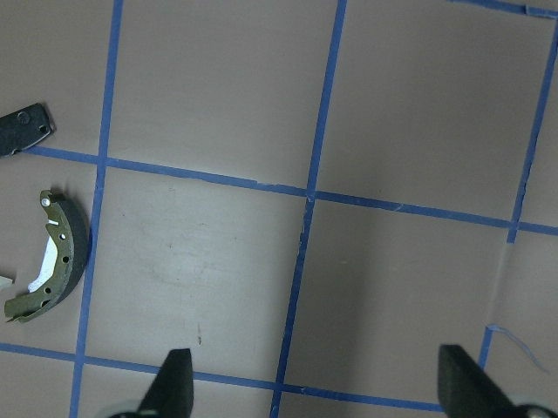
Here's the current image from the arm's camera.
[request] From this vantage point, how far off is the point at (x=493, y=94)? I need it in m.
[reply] Approximately 0.456 m
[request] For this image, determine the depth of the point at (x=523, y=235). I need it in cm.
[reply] Approximately 47.6 cm
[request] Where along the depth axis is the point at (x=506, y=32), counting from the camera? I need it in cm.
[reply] Approximately 44.8 cm
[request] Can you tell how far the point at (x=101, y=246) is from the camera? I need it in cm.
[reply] Approximately 46.5 cm
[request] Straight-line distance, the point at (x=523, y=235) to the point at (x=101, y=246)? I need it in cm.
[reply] Approximately 49.4 cm
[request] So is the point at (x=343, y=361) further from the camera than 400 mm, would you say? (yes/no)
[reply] Yes
